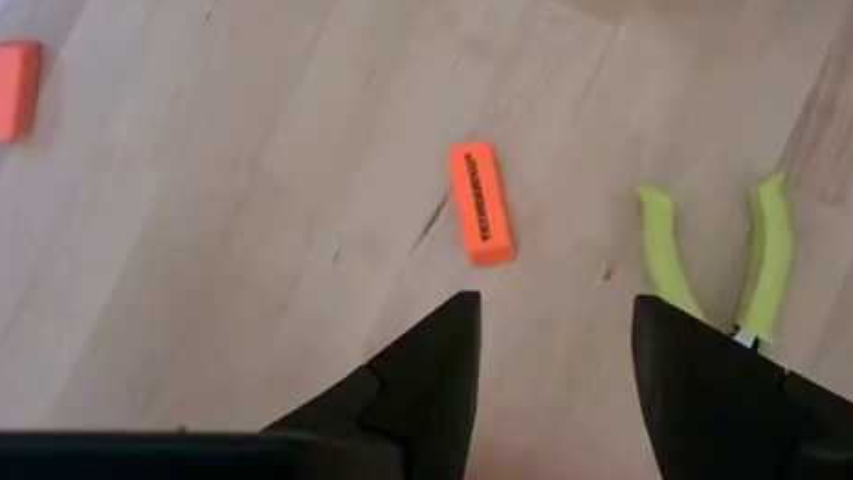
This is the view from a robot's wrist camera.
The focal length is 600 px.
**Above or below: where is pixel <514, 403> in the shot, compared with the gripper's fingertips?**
Below.

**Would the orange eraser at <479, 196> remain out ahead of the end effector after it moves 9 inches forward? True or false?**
False.

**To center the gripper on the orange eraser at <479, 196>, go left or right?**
Left.

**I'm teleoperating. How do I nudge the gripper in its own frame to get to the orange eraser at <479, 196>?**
0.8 inches to the left, 1.3 inches down, 6.8 inches forward.

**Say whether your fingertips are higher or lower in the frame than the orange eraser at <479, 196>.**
Lower.

